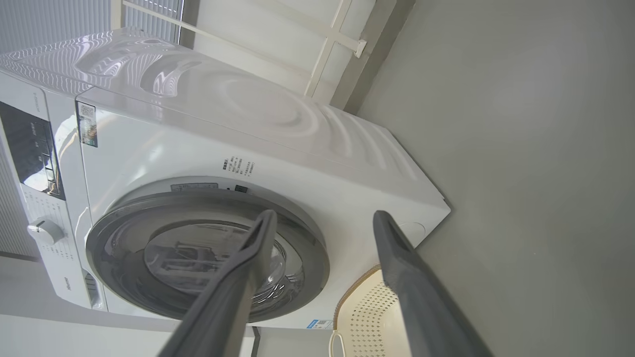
<question>Please identify which of the knob at 44,230 and point 582,198 is nearest the camera.</question>
<answer>Point 582,198</answer>
<question>Which one is less deep in the scene, point 116,195 or point 297,260?</question>
<answer>Point 116,195</answer>
<question>Point 116,195 is how far from the knob at 44,230 in mm? Spell it out.</question>
<answer>One hundred fifty-five millimetres</answer>
<question>Of point 411,139 and point 236,100, which one is farther from the camera?</question>
<answer>Point 411,139</answer>
<question>How much more distant than point 137,113 is point 387,206 in mm? Spell it out.</question>
<answer>One hundred fifty-seven millimetres</answer>
